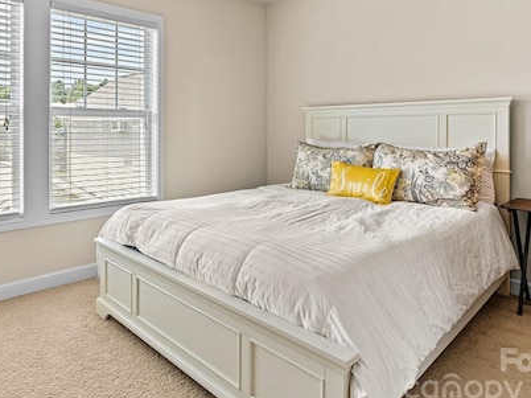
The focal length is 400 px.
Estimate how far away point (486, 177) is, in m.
2.816
